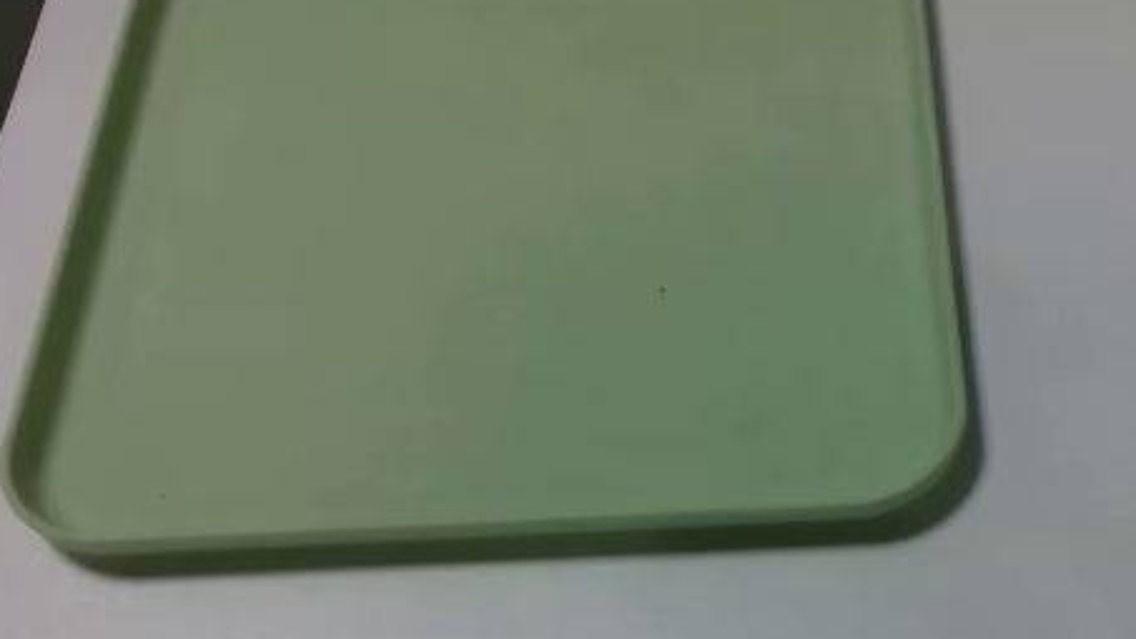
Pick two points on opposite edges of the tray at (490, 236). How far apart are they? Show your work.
Real size: about 27.5 cm
Edges: (65, 247), (948, 225)
Size in pixels = sqrt((948 - 65)^2 + (247 - 225)^2) = 883 px
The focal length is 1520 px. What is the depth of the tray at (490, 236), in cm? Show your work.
Distance = focal length * real size / size in pixels = 1520 * 27.5 / 883 = 47.3 cm
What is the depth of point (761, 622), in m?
0.405
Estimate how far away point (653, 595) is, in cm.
41.2
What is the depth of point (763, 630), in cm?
40.3
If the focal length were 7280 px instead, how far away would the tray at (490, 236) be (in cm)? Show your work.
Distance = focal length * real size / size in pixels = 7280 * 27.5 / 883 = 226.7 cm
